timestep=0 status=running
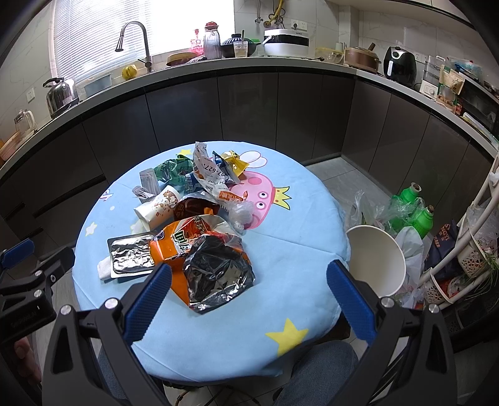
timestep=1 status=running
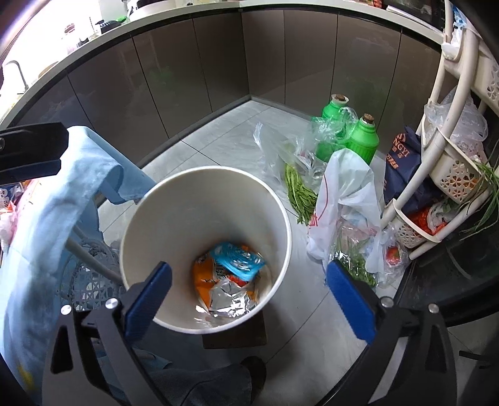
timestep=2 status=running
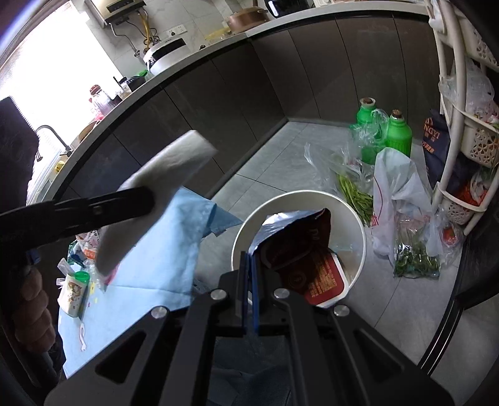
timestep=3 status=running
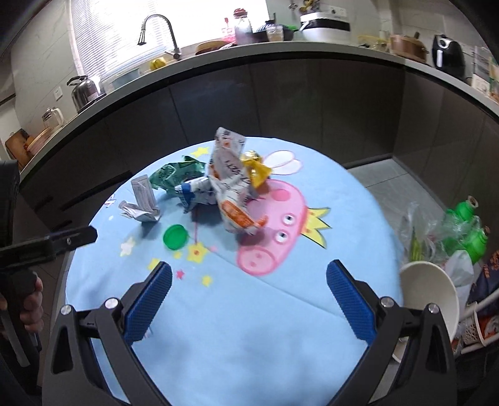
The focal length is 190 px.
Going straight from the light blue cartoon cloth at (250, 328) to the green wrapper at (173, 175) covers 233 millimeters.
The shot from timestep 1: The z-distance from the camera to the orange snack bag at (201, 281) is 347 millimeters.
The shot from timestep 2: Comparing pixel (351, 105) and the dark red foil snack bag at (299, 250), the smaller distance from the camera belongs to the dark red foil snack bag at (299, 250).
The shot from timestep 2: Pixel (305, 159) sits 1053 millimeters from the camera.
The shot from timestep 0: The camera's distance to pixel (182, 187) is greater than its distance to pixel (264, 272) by 139 millimeters.
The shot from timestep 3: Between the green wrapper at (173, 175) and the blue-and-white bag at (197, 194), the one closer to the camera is the blue-and-white bag.
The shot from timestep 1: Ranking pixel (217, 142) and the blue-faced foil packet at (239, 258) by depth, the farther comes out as pixel (217, 142).
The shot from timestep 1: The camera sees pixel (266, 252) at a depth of 315 millimeters.
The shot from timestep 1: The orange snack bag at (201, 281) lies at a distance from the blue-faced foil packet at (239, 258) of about 89 millimeters.
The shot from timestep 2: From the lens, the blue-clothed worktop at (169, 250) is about 207 millimeters away.
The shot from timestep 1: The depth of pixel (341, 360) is 432 millimeters.
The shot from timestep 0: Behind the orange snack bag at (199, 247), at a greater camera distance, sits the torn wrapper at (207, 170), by 122 millimeters.
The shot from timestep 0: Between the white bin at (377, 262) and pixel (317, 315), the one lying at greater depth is the white bin at (377, 262).
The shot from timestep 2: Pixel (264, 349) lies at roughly 593 millimeters from the camera.
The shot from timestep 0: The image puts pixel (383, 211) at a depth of 873 millimeters.
